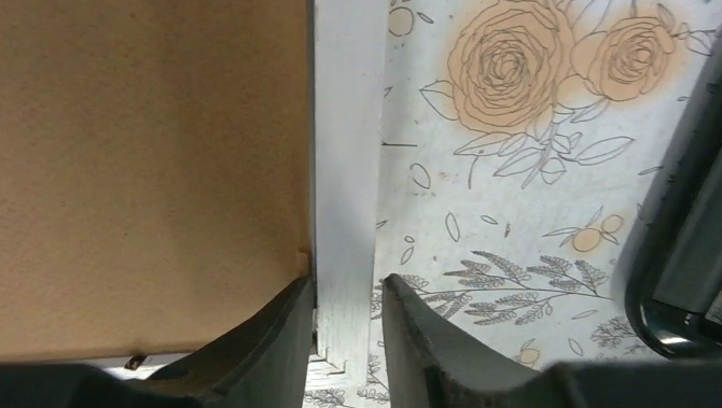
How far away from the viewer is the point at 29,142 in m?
0.118

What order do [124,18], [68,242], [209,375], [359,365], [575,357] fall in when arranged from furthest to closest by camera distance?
[575,357] > [359,365] > [68,242] > [124,18] > [209,375]

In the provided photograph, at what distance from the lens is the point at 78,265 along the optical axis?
134 millimetres

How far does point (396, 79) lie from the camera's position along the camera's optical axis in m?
0.143

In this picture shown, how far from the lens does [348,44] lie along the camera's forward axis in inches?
4.64

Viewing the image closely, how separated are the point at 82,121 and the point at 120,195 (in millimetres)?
22

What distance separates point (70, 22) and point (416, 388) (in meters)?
0.112

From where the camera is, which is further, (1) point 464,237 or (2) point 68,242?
(1) point 464,237

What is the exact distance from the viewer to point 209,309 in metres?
0.148

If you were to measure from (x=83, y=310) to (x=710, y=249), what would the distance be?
0.702ft

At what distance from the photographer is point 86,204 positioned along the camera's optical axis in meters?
0.127

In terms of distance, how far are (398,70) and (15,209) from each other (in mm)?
115

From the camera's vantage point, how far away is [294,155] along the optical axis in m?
0.132

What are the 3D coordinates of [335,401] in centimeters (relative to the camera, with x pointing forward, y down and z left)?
(20.0, 8.7, 1.1)

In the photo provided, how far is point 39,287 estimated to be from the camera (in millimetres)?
135

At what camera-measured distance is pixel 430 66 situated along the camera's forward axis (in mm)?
144

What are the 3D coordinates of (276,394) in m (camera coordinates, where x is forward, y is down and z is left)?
(0.093, 0.039, 0.017)

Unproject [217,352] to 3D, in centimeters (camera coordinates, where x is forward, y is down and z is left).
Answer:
(8.4, 2.7, 2.7)

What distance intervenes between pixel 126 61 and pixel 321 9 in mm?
50

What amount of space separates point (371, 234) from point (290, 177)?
2.9 cm

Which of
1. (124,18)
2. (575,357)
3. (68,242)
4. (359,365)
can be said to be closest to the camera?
(124,18)

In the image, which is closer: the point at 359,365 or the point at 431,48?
the point at 431,48
